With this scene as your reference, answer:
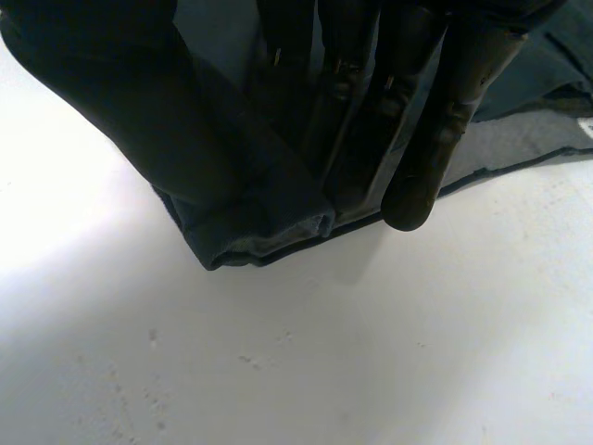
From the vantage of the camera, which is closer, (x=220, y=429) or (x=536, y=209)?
(x=220, y=429)

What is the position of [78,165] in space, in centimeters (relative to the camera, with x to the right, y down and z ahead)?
(-8.0, -2.0, 13.4)

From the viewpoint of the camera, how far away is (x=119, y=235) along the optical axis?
0.127 metres

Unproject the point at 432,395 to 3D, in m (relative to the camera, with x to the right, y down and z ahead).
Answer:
(0.051, 0.064, 0.133)

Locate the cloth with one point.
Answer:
(269, 232)

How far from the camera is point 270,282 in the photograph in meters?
0.134

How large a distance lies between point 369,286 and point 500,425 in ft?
0.229

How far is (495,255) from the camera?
0.166m

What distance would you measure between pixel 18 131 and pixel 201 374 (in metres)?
0.111

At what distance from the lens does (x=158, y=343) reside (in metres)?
0.117

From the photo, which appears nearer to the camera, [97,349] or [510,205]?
[97,349]

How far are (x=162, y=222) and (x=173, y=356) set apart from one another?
47mm

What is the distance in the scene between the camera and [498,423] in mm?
135

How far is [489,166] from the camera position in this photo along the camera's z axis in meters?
0.189

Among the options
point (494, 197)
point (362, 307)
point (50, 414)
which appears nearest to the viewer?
point (50, 414)

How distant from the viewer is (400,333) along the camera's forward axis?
13.9 cm

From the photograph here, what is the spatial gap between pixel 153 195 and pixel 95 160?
0.025m

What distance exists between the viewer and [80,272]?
120 mm
